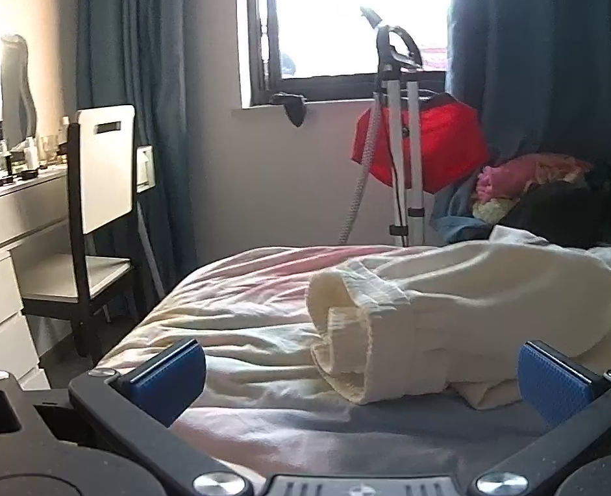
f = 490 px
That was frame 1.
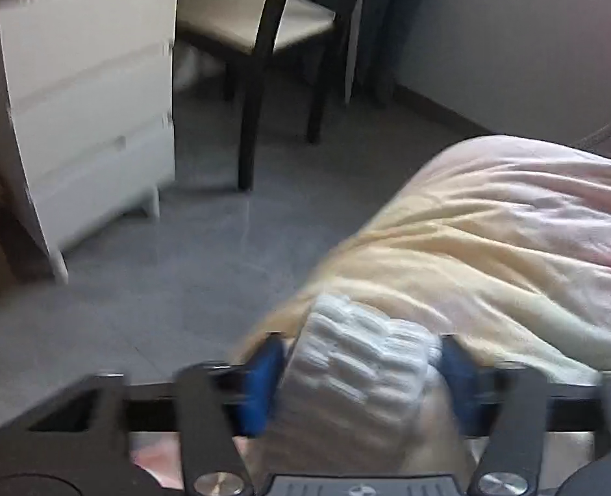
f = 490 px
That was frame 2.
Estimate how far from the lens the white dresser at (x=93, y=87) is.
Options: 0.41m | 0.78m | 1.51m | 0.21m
0.78m
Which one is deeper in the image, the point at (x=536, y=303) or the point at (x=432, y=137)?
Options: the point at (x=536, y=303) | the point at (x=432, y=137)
the point at (x=432, y=137)
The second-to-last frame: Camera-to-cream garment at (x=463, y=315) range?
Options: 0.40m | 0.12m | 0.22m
0.40m
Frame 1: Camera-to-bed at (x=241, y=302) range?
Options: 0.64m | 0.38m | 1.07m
0.64m
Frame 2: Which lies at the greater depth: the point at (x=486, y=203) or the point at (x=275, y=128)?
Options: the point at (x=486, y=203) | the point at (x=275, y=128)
the point at (x=275, y=128)
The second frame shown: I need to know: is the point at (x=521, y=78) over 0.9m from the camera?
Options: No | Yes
Yes
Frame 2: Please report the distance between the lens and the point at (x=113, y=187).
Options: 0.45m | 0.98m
0.98m
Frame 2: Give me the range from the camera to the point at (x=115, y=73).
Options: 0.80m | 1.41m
0.80m
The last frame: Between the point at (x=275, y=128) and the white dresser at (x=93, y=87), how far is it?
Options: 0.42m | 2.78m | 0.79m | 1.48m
0.79m
